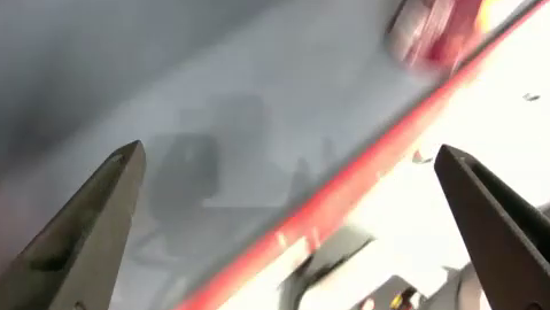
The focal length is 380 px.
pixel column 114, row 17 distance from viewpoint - 30.5 cm
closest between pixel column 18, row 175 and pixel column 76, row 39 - Pixel column 18, row 175
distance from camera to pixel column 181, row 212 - 25.4 cm
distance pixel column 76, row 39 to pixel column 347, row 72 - 21.5 cm
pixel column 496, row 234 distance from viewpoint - 9.4 cm
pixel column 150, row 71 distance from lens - 29.1 cm
